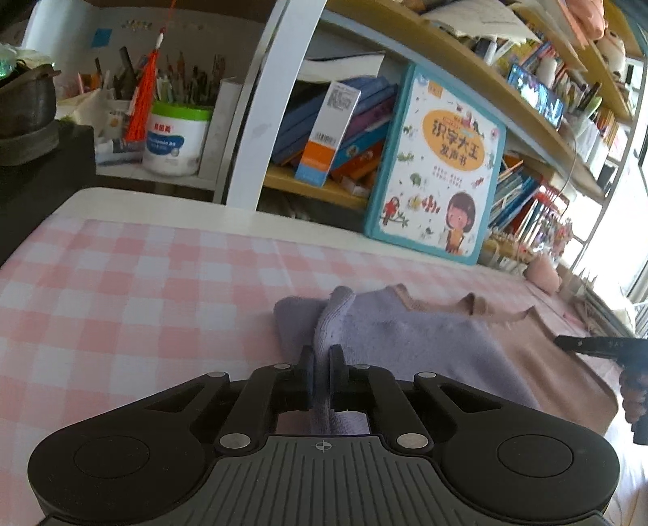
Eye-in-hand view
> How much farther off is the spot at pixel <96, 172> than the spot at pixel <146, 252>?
8.9 cm
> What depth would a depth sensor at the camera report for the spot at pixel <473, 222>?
48.0 cm
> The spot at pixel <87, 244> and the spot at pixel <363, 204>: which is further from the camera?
The spot at pixel <363, 204>
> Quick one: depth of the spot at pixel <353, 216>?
47.2 cm
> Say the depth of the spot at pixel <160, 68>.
37.3 cm
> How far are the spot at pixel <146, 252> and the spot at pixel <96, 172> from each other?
22.6 cm
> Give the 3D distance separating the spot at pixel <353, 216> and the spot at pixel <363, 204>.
4.9 cm
